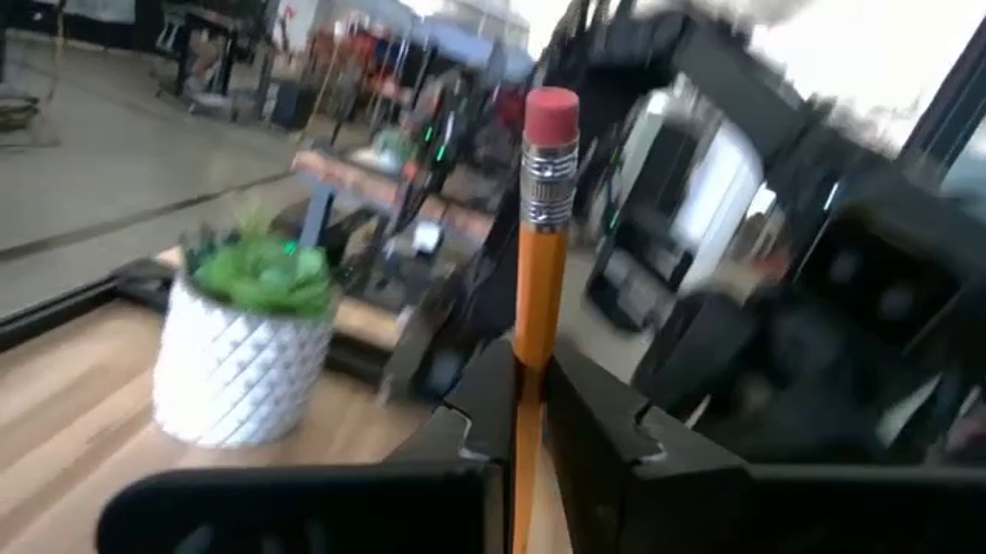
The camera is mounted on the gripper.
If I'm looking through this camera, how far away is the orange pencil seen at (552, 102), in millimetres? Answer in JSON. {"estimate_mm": 76}
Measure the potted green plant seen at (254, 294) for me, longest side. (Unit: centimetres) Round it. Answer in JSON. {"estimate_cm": 18}
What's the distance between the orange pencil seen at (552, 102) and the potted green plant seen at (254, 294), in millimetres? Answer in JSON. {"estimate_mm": 358}
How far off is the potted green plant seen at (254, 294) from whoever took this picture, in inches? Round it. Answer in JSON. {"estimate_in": 15}
